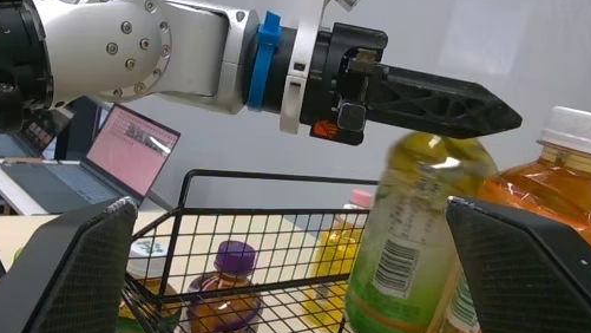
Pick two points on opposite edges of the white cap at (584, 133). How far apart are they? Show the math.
True span ~ 1.5 cm
Opposite edges: (580, 152), (590, 113)
Span in the image = sqrt((590 - 580)**2 + (152 - 113)**2) = 40 px
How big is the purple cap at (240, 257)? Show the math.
True span ~ 3.0 cm
Opposite edges: (216, 257), (255, 257)
Span in the image = 255 - 216 = 39 px
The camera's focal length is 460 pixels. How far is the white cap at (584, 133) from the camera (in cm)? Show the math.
Depth = focal length * true span / span in the image = 460 * 1.5 / 40 = 17.2 cm
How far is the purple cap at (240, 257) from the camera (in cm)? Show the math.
Depth = focal length * true span / span in the image = 460 * 3.0 / 39 = 35.4 cm
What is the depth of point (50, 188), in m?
1.10
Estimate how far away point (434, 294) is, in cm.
23.9
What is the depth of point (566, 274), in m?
0.07
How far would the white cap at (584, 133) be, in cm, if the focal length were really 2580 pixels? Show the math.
Depth = focal length * true span / span in the image = 2580 * 1.5 / 40 = 96.8 cm
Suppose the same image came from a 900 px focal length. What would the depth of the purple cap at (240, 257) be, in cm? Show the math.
Depth = focal length * true span / span in the image = 900 * 3.0 / 39 = 69.2 cm
